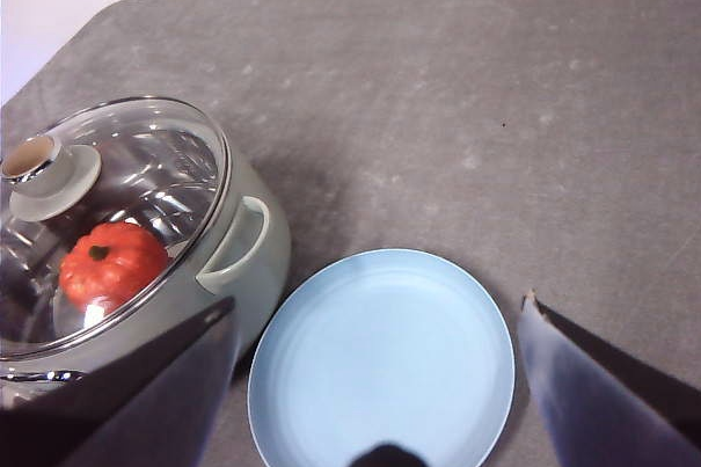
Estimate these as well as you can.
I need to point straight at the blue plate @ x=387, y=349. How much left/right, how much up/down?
0.3in to the right, 7.1in down
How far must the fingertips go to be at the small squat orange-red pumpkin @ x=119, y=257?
13.2in
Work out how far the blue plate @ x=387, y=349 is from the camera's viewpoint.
16.2in
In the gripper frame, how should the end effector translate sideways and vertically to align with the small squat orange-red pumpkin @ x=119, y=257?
7.8in to the left, 4.3in down
